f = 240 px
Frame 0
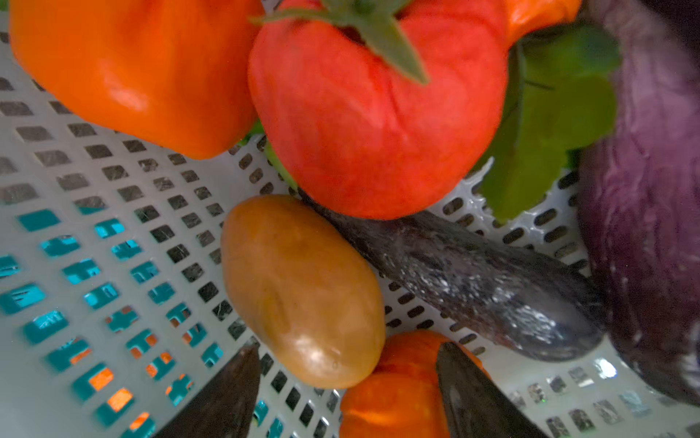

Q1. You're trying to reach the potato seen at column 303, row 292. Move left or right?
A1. left

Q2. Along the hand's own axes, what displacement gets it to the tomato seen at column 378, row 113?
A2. right: 0.007 metres, up: 0.082 metres, back: 0.003 metres

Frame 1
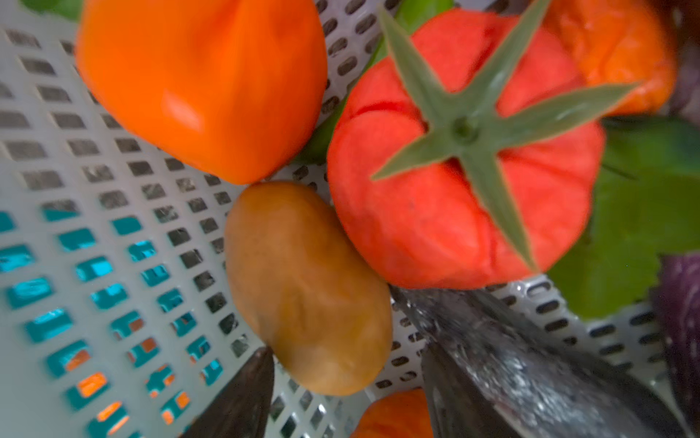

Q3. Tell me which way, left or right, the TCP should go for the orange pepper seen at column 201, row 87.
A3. left

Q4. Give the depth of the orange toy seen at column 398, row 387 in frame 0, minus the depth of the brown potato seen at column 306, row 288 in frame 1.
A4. 0.022 metres

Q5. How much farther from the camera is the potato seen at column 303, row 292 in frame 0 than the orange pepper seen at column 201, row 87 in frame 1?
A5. 0.029 metres

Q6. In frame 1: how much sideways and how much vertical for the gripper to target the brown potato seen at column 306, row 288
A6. left: 0.013 metres, up: 0.034 metres

